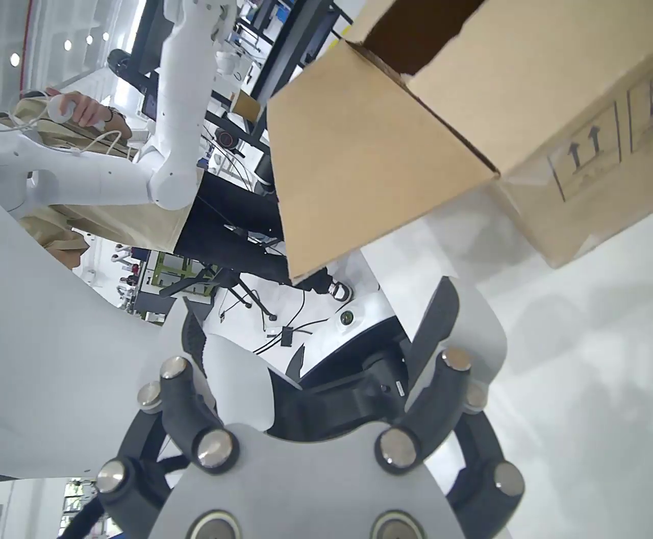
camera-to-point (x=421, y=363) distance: 0.082 meters
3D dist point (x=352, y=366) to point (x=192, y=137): 0.778 meters
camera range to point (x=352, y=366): 0.829 meters
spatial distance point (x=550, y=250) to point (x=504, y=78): 0.144 meters
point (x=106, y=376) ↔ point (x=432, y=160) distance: 0.389 meters
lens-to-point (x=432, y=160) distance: 0.137 meters
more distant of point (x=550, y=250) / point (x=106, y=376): point (x=106, y=376)
